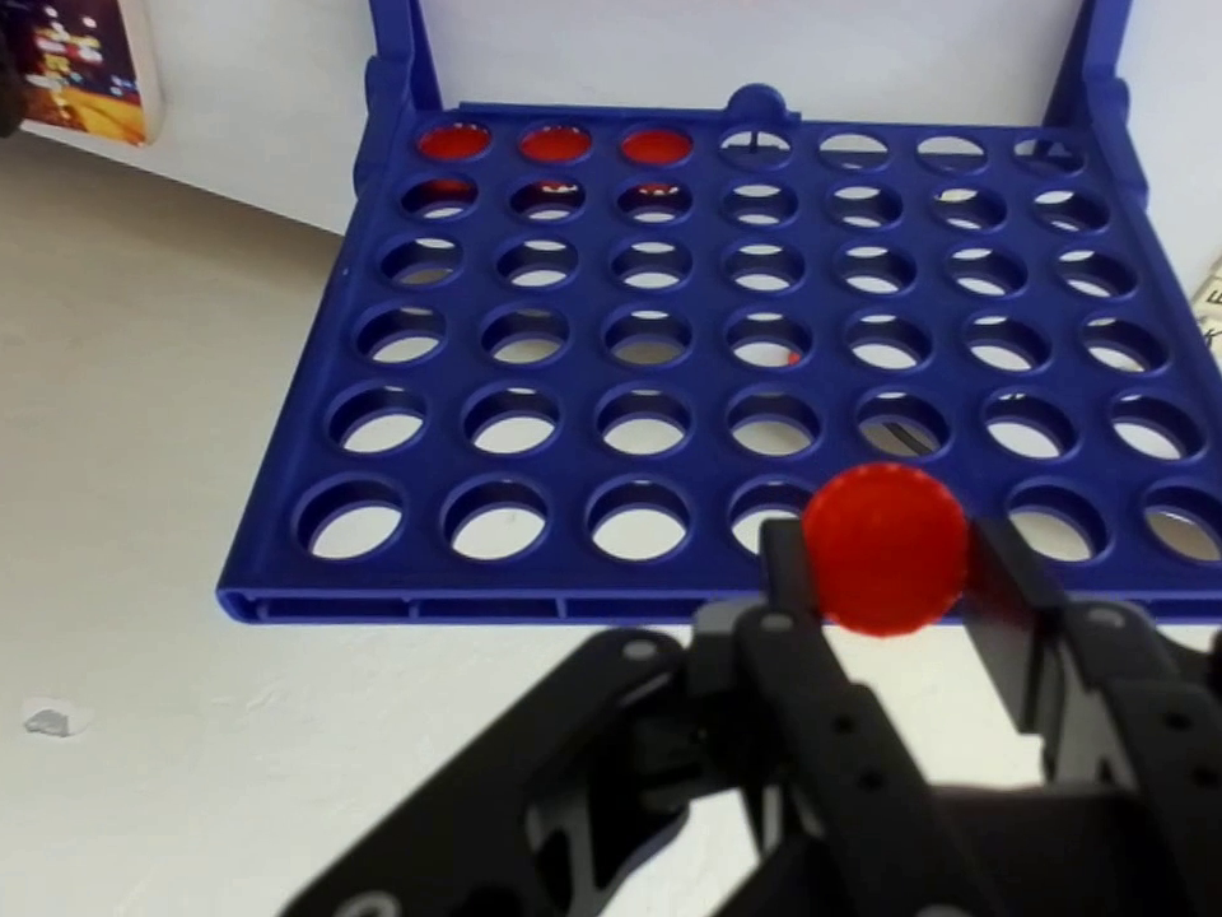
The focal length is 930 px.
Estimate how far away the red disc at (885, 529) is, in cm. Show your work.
Real size ≈ 3.2 cm
Edge pixels: (874, 462), (904, 634)
Size in pixels = √((904 - 874)² + (634 - 462)²) = 175 px
Depth = focal length · real size / size in pixels = 930 · 3.2 / 175 = 17.0 cm
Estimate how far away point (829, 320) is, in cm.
27.4
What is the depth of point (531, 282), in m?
0.291
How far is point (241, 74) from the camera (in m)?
0.367
